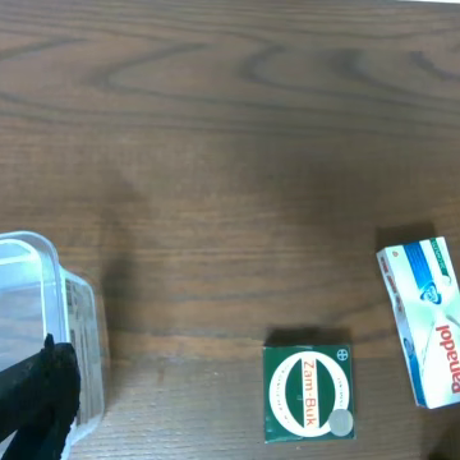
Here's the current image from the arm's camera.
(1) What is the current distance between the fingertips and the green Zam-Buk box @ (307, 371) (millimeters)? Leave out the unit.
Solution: 207
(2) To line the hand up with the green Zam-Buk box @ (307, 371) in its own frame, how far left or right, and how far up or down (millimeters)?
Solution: 16 to the right / 140 down
